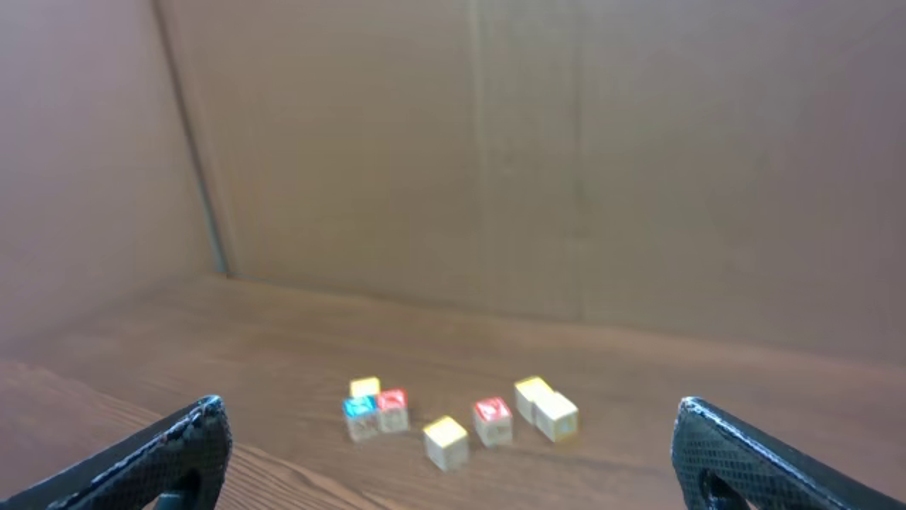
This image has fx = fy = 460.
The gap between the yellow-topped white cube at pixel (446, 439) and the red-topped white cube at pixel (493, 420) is 2 cm.
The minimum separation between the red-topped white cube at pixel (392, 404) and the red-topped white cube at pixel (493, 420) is 7 cm.
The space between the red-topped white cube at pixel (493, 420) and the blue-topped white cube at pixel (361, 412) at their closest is 10 cm.
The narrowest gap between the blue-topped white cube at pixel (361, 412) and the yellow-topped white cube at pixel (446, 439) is 6 cm.
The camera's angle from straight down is 72 degrees.
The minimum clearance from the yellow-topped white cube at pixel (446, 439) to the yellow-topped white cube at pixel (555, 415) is 7 cm.
